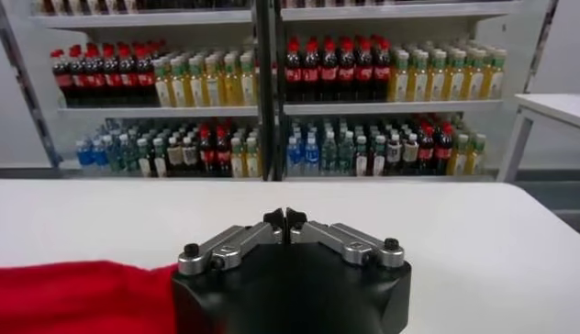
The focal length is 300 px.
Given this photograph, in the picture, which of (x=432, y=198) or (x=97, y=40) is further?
(x=97, y=40)

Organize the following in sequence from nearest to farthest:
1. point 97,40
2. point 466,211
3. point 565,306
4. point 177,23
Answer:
point 565,306 → point 466,211 → point 177,23 → point 97,40

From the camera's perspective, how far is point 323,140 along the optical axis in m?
1.303

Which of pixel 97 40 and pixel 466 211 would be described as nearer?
pixel 466 211

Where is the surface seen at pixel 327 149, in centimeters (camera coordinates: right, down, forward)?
(16.0, -7.7, 129.7)

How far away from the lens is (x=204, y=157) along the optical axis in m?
1.340

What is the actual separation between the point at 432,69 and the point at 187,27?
108.0 centimetres

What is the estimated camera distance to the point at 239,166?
53.34 inches

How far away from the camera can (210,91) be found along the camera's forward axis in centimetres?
124.1

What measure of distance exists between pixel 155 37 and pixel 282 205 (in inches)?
52.24

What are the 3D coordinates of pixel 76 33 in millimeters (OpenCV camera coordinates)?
(-980, -612, 1379)

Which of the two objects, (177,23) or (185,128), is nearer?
(177,23)

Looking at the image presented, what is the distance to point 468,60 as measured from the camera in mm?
1134

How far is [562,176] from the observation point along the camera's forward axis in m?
1.952

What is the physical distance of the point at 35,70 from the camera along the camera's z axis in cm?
120.0

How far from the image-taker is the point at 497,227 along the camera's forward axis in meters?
0.393

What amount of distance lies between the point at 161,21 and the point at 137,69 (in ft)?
0.738

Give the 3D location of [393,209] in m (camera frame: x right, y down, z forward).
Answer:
(0.149, 0.062, 0.431)

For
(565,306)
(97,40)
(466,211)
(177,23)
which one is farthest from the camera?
(97,40)

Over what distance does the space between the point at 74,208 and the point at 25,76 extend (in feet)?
3.581

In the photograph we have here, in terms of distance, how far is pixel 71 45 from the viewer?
4.416 ft

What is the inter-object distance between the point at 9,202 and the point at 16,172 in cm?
211.0

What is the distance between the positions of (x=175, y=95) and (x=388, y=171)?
0.964 metres
